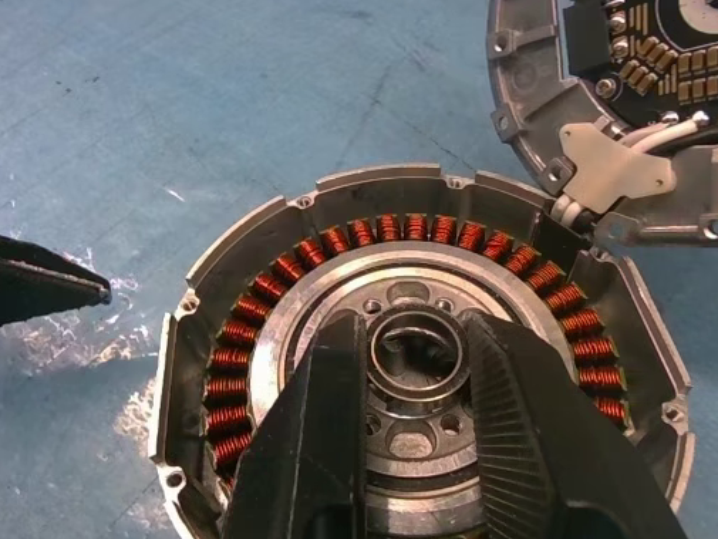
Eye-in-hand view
Input: Range to the spot at (596, 287)?
(a) 4.5 in
(b) 9.7 in
(c) 6.6 in
(d) 14.3 in
Output: a
Input: What distance is the spot at (610, 249) from the camera at?
(a) 6.9 in
(b) 4.5 in
(c) 10.6 in
Output: b
Input: Say which is more distant from the camera: the spot at (482, 317) or the spot at (23, 6).
(a) the spot at (482, 317)
(b) the spot at (23, 6)
Output: b
Input: Camera-to-spot at (39, 495) range?
(a) 9.9 in
(b) 4.9 in
Output: b
Input: Which of the spot at (178, 445) and the spot at (258, 29) is at the greater distance from the camera?
(a) the spot at (258, 29)
(b) the spot at (178, 445)
Output: a
